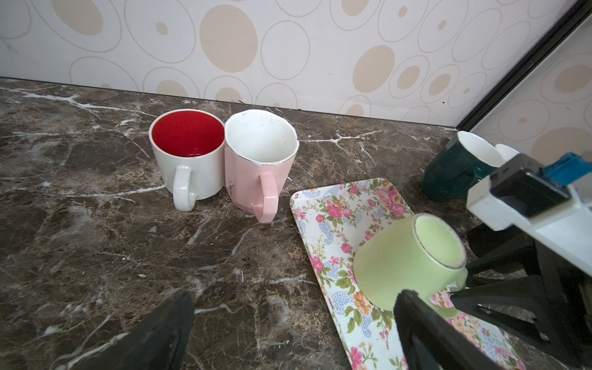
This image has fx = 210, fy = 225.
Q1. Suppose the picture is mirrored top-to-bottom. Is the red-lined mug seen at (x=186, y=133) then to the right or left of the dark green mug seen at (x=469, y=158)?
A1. left

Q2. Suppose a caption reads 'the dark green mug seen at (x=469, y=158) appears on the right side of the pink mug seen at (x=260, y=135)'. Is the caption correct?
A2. yes

